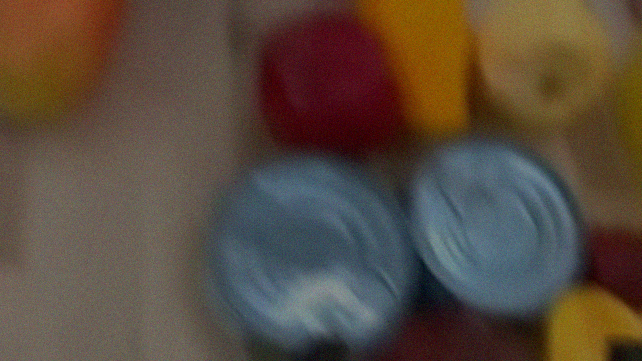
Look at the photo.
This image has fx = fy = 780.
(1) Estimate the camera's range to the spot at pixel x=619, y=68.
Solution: approx. 43.3 cm
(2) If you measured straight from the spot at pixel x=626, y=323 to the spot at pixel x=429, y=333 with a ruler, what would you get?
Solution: approx. 8.6 cm
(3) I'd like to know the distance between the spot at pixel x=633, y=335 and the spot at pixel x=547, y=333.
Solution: approx. 3.5 cm
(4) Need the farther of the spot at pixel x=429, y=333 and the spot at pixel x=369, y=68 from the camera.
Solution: the spot at pixel x=369, y=68
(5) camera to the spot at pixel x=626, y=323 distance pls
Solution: approx. 30.8 cm
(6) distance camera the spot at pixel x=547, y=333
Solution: approx. 31.3 cm
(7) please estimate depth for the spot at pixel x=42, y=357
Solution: approx. 31.0 cm
